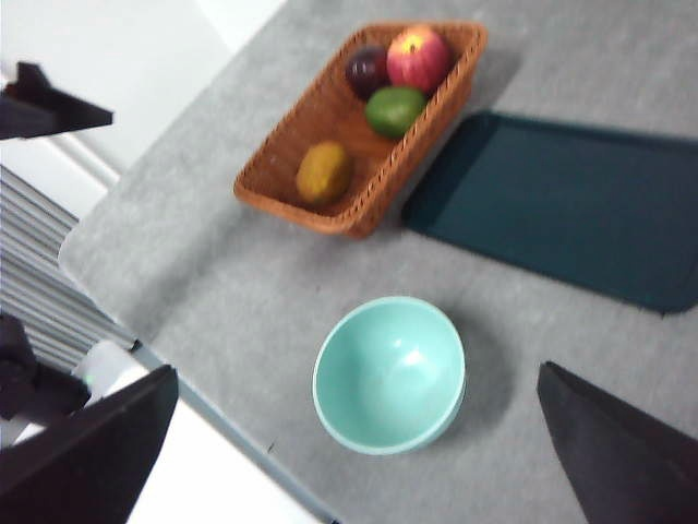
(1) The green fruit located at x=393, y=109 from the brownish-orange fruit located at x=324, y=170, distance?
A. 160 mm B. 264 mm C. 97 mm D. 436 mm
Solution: C. 97 mm
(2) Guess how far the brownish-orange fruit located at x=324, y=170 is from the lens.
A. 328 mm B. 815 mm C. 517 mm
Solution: C. 517 mm
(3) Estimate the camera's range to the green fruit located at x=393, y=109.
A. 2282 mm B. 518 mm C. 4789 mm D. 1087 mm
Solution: B. 518 mm
